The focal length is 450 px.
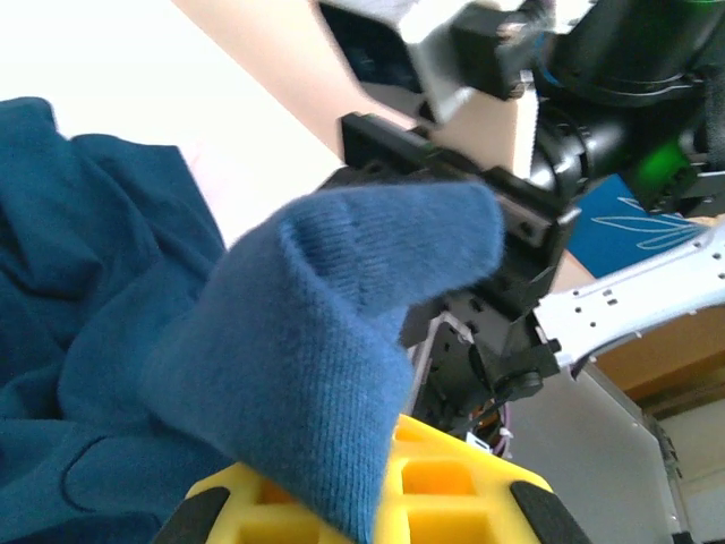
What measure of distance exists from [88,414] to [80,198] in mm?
171

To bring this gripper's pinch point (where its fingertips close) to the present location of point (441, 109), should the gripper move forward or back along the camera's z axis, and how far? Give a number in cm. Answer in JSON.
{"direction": "forward", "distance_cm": 4.1}

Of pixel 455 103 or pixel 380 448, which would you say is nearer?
pixel 380 448

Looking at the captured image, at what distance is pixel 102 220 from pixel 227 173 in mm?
178

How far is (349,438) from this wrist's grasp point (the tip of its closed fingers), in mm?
33

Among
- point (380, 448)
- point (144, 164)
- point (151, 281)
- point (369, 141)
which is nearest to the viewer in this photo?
point (380, 448)

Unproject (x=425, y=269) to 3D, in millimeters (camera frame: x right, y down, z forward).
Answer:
(10, 0, 71)

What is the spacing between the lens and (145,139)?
17.91 inches

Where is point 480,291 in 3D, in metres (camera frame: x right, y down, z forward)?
(0.045, 0.008, 0.171)

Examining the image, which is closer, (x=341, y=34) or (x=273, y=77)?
(x=341, y=34)

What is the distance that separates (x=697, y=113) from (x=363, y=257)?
196 mm

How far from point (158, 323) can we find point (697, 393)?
43.50 inches

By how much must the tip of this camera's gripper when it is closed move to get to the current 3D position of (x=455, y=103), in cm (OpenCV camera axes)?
(2.7, -8.6, 4.2)

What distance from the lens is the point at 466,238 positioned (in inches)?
2.90

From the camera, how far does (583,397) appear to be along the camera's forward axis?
2.444 feet

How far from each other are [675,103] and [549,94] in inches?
2.14

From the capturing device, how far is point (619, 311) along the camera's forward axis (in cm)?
40.0

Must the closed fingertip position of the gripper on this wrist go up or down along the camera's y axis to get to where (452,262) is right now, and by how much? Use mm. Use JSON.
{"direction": "up", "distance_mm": 36}

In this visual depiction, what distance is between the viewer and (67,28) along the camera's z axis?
1.553 feet

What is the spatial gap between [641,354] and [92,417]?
42.33 inches

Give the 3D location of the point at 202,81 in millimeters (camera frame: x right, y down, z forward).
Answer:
(-208, -246, 573)

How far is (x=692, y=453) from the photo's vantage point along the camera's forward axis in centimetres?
96.6

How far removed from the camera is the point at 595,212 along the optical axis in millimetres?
668

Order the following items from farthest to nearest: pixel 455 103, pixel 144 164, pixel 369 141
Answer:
pixel 144 164
pixel 369 141
pixel 455 103

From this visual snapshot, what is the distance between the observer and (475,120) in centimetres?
15.3

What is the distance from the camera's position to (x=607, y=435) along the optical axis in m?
0.722
